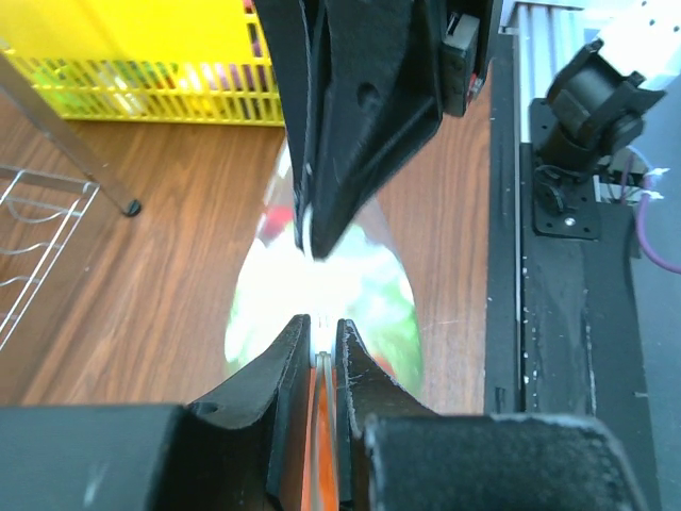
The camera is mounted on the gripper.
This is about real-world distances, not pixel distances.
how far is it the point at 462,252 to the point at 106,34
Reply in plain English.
Straight line: 42.3 centimeters.

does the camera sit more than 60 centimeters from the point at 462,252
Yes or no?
No

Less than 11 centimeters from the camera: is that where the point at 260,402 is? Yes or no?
Yes

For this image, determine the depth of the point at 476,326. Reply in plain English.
About 42.3 centimeters from the camera.

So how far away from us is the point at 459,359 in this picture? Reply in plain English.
Looks like 40.9 centimeters.

